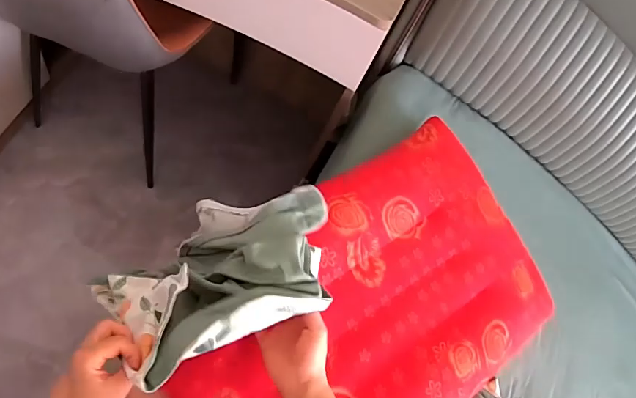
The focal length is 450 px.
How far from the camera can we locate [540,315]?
0.708m

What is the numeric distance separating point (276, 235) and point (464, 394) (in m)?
0.365

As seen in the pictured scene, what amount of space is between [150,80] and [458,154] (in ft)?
2.092

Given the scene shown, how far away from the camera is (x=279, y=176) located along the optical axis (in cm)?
137.0

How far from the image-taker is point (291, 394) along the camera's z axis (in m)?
0.454

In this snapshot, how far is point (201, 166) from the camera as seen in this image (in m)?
1.293

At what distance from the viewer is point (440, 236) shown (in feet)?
2.261

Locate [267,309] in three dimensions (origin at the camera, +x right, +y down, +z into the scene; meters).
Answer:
(-0.051, 0.114, 0.453)

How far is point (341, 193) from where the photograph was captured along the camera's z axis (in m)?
0.672

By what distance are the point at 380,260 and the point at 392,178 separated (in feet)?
0.432

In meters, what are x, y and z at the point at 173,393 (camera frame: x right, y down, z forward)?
(-0.181, 0.253, 0.526)

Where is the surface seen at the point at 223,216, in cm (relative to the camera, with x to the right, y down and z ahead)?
(-14.3, 2.7, 67.3)

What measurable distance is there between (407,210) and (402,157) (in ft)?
0.297

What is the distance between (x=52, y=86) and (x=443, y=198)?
1.155 metres

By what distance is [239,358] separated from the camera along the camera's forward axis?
51.7cm

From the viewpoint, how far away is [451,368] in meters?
0.584

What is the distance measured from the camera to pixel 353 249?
0.639 meters
